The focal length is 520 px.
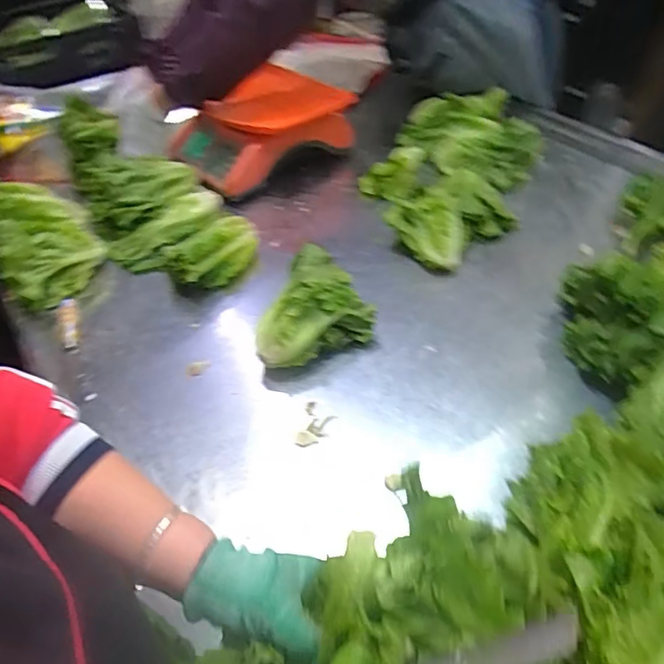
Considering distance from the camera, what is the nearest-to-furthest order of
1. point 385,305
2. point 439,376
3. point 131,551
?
point 131,551 < point 439,376 < point 385,305

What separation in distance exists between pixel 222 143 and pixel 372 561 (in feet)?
2.799

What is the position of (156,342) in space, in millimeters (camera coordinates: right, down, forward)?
(-243, 15, 712)

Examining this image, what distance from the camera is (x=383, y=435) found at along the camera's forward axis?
60.5 centimetres

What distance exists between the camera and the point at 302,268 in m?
0.688

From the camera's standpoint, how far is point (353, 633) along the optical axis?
29.7cm

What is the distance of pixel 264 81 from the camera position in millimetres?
1106

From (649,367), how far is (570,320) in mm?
152

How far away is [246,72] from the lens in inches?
42.89

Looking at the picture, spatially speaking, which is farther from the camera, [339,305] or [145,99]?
[145,99]

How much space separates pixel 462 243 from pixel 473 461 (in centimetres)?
37.1

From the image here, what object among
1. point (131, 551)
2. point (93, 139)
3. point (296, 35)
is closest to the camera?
point (131, 551)

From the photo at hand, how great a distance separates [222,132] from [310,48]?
0.623 meters

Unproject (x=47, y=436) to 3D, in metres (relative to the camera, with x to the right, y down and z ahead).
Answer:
(-0.194, 0.071, 0.343)

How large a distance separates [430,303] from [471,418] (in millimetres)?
196

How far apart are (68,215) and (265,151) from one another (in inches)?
15.11

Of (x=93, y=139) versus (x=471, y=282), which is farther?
(x=93, y=139)

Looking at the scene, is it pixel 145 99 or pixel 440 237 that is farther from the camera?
pixel 145 99

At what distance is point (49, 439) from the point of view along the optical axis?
0.345 meters

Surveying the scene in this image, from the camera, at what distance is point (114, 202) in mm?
864

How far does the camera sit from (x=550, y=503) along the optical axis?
0.441 meters

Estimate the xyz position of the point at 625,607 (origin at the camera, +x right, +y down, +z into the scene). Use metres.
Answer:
(0.204, 0.193, 0.359)

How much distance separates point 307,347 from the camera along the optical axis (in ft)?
2.108
